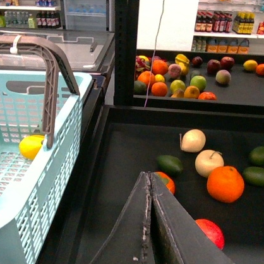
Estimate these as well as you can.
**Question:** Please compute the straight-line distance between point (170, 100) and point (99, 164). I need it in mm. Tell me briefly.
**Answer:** The direct distance between point (170, 100) and point (99, 164) works out to 447mm.

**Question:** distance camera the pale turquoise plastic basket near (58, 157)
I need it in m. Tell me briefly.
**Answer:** From the lens, the pale turquoise plastic basket near (58, 157) is about 0.41m away.

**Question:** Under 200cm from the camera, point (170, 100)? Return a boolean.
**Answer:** true

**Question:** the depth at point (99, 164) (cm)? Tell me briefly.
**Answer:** Seen from the camera, point (99, 164) lies at a depth of 80cm.

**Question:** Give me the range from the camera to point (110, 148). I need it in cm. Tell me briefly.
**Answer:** The range from the camera to point (110, 148) is 88cm.

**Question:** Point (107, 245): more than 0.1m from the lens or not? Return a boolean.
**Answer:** false

